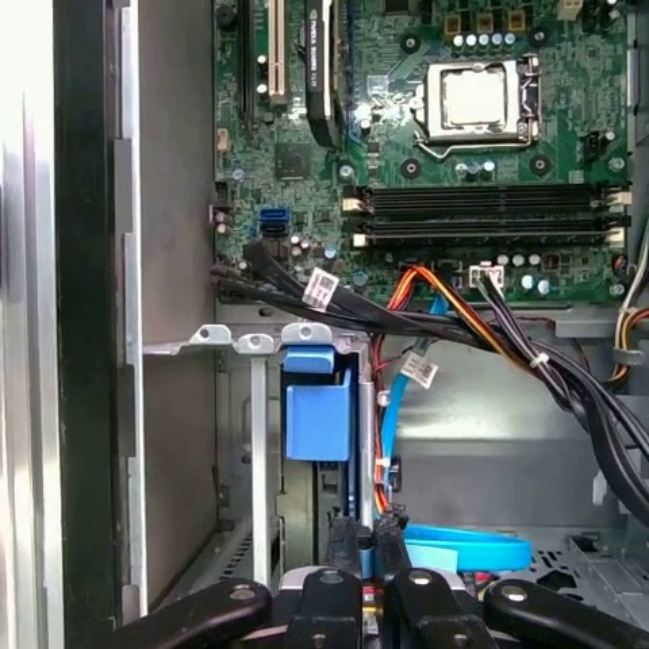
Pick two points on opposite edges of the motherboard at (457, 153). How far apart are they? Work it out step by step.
Actual size: about 24.3 cm
Edges: (217, 153), (628, 153)
Size in the image = 628 - 217 = 411 px
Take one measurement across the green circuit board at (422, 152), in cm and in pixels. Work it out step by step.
Actual size: about 24.2 cm
Edges: (217, 152), (626, 152)
Size in the image = 626 - 217 = 409 px
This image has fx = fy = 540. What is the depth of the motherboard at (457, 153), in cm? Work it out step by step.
Depth = focal length * actual size / size in the image = 540 * 24.3 / 411 = 31.9 cm
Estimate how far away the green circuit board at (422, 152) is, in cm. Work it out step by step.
Depth = focal length * actual size / size in the image = 540 * 24.2 / 409 = 32.0 cm
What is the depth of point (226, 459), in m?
0.345
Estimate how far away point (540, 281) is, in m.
0.305
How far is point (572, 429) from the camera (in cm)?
33.0
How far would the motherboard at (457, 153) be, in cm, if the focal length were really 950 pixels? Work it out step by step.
Depth = focal length * actual size / size in the image = 950 * 24.3 / 411 = 56.2 cm
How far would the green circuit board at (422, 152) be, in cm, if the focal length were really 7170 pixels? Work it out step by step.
Depth = focal length * actual size / size in the image = 7170 * 24.2 / 409 = 424.2 cm
